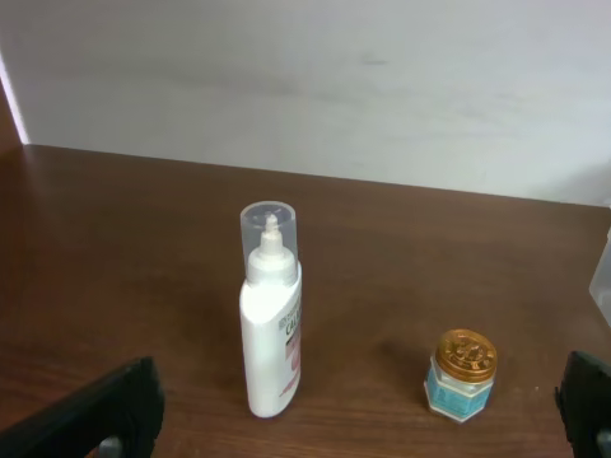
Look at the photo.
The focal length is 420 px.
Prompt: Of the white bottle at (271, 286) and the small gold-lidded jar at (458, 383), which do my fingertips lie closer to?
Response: the white bottle

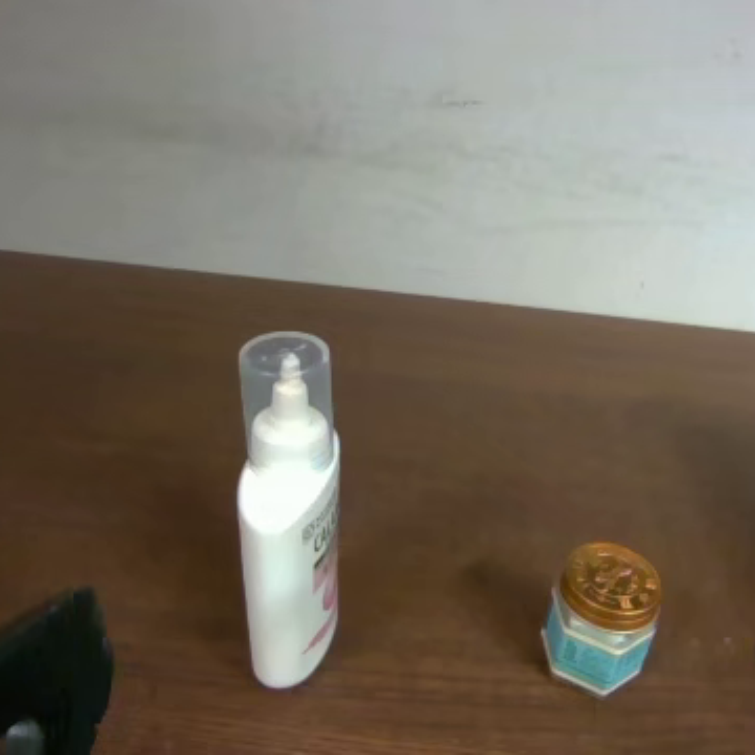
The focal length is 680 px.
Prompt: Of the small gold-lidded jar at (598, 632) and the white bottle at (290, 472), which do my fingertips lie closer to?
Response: the white bottle

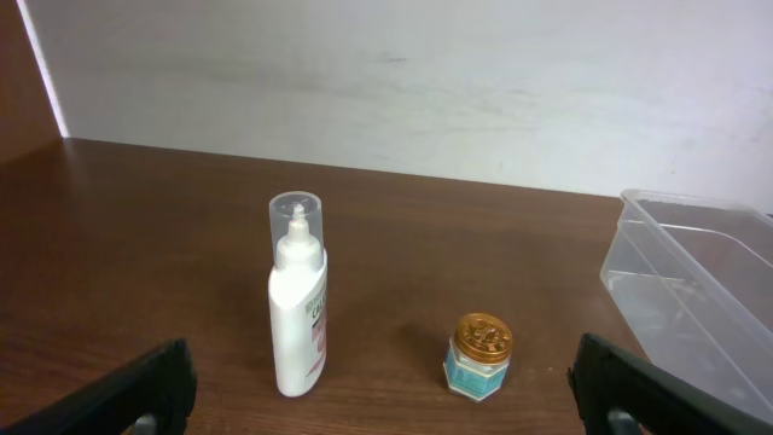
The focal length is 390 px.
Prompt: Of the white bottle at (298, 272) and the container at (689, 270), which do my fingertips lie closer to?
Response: the white bottle

